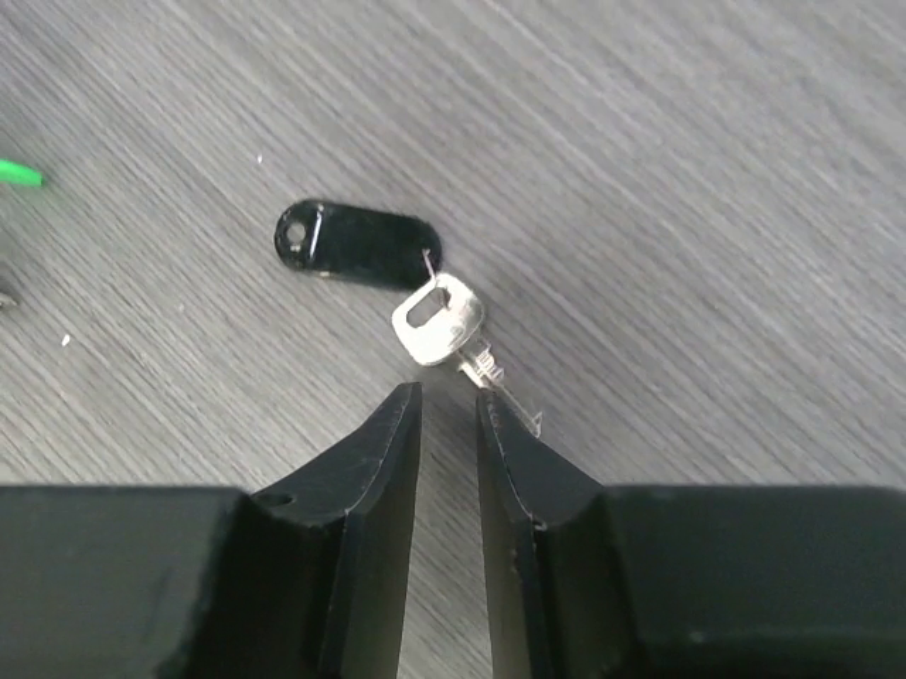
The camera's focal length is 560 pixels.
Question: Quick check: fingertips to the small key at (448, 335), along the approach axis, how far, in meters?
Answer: 0.017

